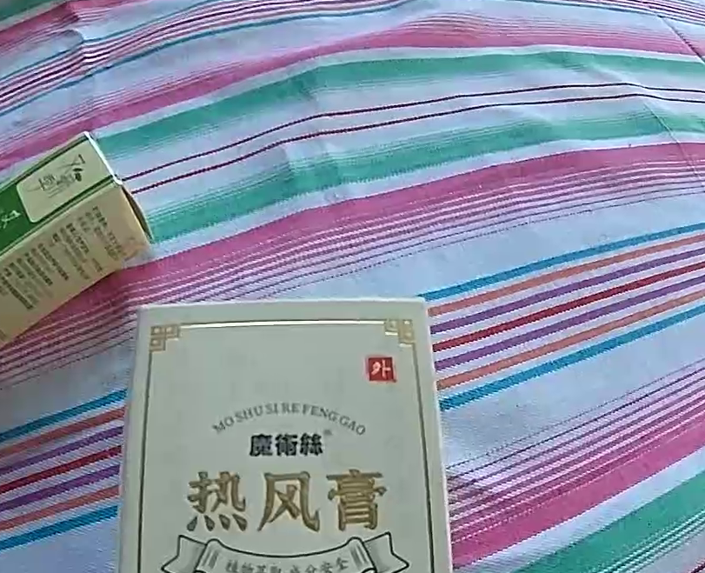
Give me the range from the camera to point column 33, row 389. approx. 0.150 m
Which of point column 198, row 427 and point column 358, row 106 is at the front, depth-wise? point column 198, row 427
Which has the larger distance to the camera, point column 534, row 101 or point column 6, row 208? point column 534, row 101
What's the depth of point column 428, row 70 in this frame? approx. 0.235 m
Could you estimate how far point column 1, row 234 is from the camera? approx. 0.140 m
